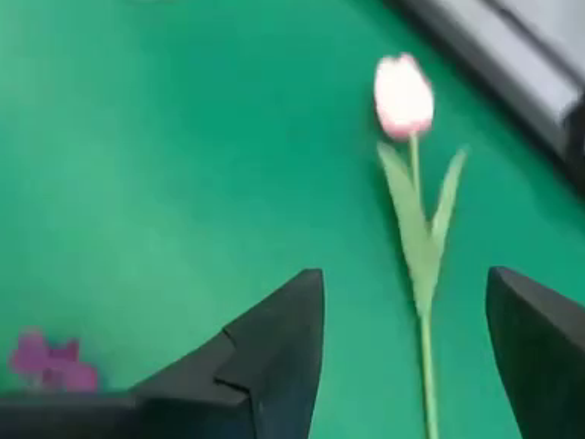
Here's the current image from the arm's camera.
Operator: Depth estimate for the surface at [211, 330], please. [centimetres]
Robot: 23.7 cm
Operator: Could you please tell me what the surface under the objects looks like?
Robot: A plain green surface.
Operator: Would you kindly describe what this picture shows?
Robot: A pale pink and white tulip with a long green stem and leaves lies on a green surface, with dark gripper fingers at the bottom, a small purple object at the lower left and a grey and black object at the upper right.
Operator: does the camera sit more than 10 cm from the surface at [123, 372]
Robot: Yes
